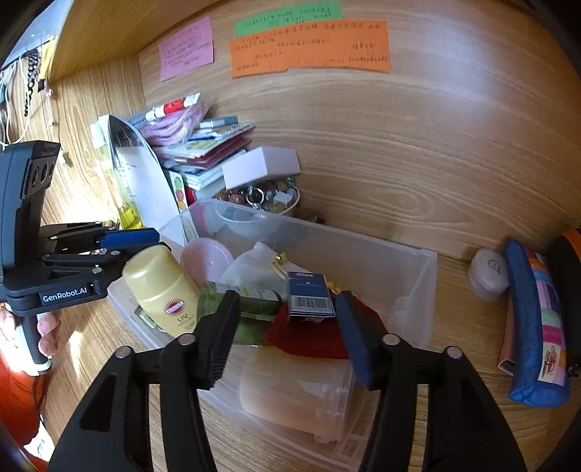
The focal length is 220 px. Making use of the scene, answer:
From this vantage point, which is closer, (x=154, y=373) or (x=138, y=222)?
(x=154, y=373)

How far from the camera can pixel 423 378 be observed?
2.37 inches

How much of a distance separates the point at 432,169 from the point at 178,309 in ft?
0.930

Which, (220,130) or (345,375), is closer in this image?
(345,375)

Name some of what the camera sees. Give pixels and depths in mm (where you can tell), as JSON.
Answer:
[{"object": "quilted pencil case", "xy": [537, 327]}, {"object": "frosted jar", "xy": [298, 392], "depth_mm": 101}, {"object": "yellow sunscreen bottle", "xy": [163, 290], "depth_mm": 138}, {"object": "dark blue barcoded box", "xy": [310, 298], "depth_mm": 134}, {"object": "green glass bottle", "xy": [250, 301]}, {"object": "red cloth pouch", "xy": [308, 334], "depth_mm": 117}]

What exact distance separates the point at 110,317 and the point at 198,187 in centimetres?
20.6

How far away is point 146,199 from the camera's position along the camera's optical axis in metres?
0.304

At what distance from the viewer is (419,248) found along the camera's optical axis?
26.6cm

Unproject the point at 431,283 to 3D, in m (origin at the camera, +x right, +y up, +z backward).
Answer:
(0.100, -0.029, -0.130)

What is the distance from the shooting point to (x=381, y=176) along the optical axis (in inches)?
9.53

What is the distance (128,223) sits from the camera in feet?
1.086

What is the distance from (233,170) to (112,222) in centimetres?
32.7

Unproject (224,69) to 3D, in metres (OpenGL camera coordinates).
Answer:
(-0.090, 0.246, -0.242)

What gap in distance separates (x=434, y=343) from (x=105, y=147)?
0.502 metres

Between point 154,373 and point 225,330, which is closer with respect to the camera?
point 154,373

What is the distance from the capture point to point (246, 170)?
247 mm

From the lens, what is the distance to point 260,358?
4.98 inches

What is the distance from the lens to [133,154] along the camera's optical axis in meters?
0.254
